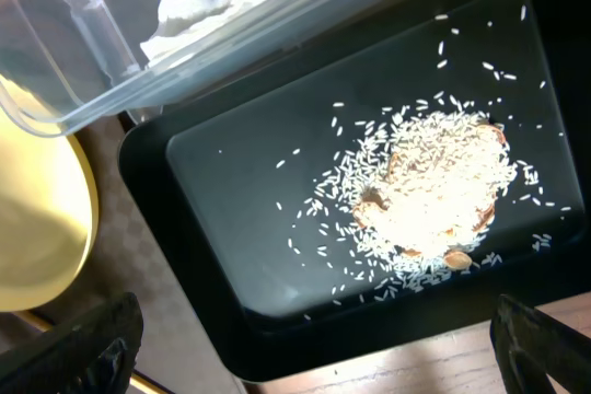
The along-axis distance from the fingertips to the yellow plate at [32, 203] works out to 17.0cm.
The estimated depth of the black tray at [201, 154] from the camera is 24.6cm.
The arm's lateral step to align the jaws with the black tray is 7.7cm left.
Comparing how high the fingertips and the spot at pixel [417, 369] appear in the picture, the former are higher.
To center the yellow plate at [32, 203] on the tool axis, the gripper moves 21.6cm left and 4.6cm down.
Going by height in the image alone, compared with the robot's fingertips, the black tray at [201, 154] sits higher.
